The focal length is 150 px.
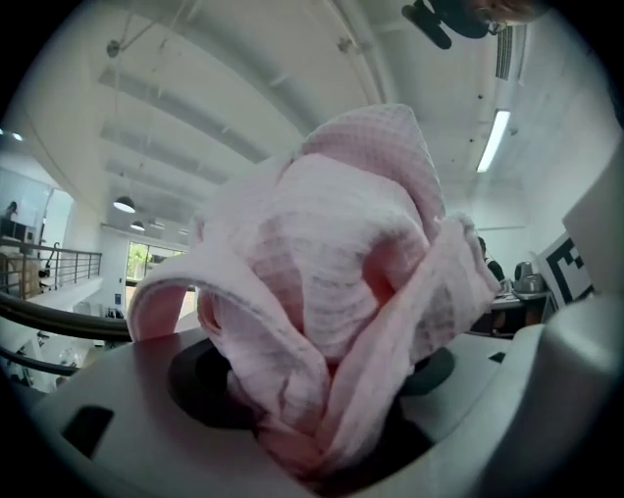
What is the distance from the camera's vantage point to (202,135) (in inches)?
82.98

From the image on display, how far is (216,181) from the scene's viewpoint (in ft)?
11.614

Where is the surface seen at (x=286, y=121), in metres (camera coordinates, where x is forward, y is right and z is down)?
(1.851, -0.410, -1.988)

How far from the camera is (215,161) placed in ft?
9.442

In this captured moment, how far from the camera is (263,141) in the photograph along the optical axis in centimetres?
253.6

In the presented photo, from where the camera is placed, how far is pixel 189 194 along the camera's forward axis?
143.16 inches

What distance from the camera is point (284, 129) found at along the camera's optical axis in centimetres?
224.9

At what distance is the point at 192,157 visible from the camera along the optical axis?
2.627 metres

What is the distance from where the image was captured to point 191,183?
10.924 ft

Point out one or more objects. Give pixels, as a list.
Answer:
- pink cloth [342,291]
